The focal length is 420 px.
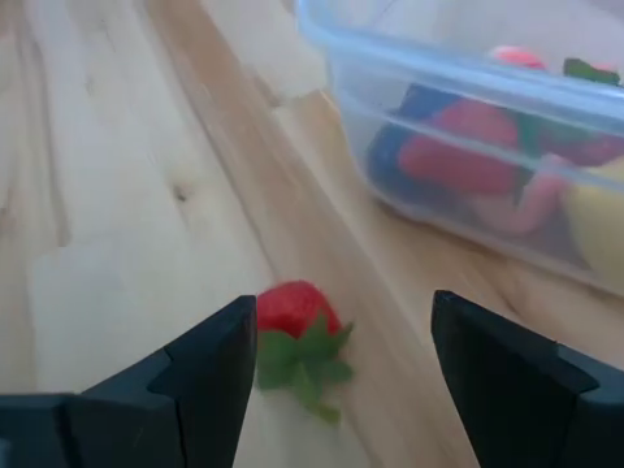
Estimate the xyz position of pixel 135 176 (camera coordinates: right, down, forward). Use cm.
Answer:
(-8.6, -2.8, 20.3)

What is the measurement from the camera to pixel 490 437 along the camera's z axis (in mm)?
79

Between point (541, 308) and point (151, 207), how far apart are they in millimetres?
163

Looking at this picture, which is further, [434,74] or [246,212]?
[246,212]

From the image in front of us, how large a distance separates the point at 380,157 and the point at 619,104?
2.77 inches

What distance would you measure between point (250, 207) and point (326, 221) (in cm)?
3.5

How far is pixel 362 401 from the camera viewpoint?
135 mm

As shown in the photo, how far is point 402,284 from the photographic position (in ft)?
0.509

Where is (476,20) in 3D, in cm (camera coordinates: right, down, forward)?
(9.1, -11.9, 23.5)

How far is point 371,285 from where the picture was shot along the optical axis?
0.513 ft

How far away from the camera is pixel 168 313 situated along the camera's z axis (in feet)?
0.526

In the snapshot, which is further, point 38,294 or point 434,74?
point 38,294

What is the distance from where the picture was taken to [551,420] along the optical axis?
0.203ft

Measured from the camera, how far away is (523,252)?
0.146 m

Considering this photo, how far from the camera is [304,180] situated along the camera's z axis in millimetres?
188

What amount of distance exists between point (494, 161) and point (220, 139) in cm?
13.7

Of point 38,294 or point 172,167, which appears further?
point 172,167
